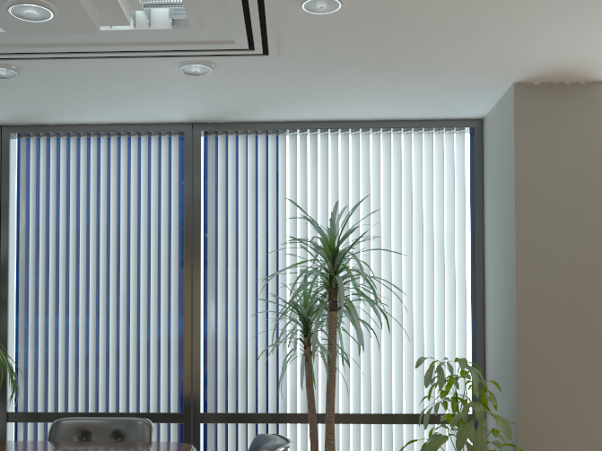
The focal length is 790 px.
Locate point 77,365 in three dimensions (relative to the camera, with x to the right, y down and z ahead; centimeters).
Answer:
(-178, 111, 613)

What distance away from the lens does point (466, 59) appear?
16.4 feet

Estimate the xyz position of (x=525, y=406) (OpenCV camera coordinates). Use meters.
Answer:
(1.46, 1.18, 5.14)

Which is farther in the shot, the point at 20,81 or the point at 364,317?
the point at 364,317

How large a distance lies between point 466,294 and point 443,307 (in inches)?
8.9

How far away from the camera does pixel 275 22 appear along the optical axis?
4.36 metres

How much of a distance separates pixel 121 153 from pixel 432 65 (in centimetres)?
260

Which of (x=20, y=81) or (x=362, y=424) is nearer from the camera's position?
(x=20, y=81)

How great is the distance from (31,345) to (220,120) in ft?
7.58

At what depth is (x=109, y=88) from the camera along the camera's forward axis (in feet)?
17.8

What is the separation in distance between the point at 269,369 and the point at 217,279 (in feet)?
2.71

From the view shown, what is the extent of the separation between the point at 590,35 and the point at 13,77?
11.4 ft

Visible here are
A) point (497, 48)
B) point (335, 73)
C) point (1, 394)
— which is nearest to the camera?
point (497, 48)

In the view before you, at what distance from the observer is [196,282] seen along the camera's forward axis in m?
6.08

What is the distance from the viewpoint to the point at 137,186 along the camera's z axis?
635 centimetres

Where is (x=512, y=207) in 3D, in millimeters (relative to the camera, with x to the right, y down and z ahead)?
(1401, -111, 5382)

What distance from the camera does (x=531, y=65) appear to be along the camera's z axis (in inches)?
202

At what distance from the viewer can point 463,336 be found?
20.2 ft

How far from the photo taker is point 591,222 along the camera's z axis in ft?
17.5

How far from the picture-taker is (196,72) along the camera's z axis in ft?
16.6

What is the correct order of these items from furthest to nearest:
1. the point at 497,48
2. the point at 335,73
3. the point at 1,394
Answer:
the point at 1,394, the point at 335,73, the point at 497,48

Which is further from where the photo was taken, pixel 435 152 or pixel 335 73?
pixel 435 152

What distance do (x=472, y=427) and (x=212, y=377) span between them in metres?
2.20
